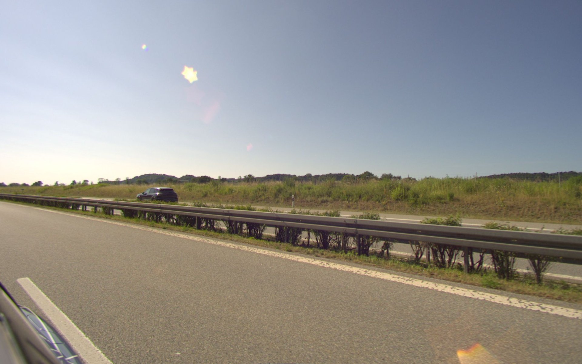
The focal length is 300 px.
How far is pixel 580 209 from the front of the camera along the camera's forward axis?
16.5 m

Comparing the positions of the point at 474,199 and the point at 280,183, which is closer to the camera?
the point at 474,199

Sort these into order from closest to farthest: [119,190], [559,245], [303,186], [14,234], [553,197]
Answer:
1. [559,245]
2. [14,234]
3. [553,197]
4. [303,186]
5. [119,190]

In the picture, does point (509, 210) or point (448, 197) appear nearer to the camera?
point (509, 210)

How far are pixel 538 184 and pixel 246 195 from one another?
2573cm

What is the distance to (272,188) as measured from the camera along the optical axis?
106 feet

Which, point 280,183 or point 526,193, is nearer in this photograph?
point 526,193

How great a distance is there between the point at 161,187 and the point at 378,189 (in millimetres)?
42411

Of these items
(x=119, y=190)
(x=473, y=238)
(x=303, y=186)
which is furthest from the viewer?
(x=119, y=190)

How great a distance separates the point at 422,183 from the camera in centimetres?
2540

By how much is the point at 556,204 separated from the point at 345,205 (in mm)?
13150

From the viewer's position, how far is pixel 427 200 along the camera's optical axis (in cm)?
2211

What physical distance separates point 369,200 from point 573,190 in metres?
12.5

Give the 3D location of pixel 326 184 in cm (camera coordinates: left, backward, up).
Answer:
(-408, -3057, -32)

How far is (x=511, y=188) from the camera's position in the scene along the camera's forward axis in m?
20.7

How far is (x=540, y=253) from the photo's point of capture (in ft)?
13.5

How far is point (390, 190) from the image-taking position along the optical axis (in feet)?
82.5

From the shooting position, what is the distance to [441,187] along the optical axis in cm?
2385

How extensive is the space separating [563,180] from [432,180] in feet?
26.4

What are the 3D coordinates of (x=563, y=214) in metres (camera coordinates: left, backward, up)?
(-15.27, -16.64, -1.78)

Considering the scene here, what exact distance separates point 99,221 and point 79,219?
183cm

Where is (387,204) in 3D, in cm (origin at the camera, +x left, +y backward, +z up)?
(-779, -2338, -178)

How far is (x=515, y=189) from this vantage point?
21.0 m
